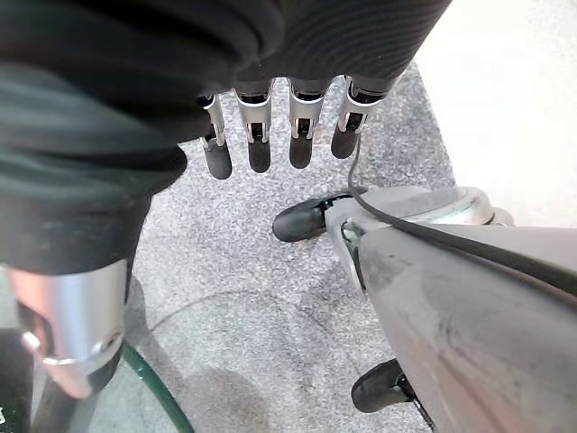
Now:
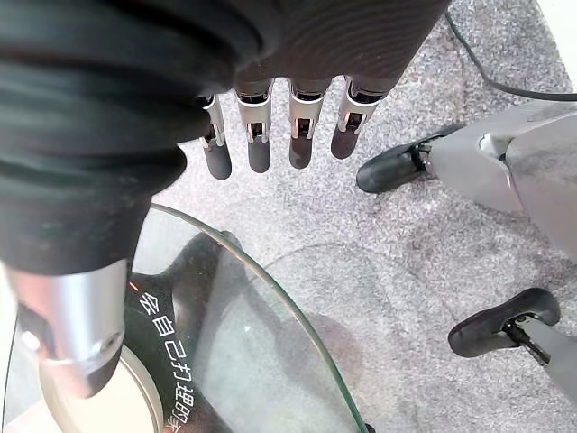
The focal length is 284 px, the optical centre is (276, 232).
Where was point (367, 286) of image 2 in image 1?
[277, 338]
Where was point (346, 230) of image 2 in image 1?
[260, 277]
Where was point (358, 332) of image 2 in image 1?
[266, 389]
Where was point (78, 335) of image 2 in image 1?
on the gripper
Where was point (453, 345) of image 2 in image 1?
[355, 399]
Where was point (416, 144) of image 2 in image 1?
[326, 200]
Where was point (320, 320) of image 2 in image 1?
[227, 377]
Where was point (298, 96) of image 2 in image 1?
on the gripper
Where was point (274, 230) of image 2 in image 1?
[184, 273]
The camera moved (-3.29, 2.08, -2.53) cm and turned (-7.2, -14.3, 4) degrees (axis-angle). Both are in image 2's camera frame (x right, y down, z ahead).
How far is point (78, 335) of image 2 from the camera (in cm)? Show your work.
In image 1: it moves with the camera, so can't triangulate
Depth by eye ~ 5.5 cm
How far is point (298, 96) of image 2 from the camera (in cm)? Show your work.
In image 1: it moves with the camera, so can't triangulate
Depth by eye ~ 11.9 cm
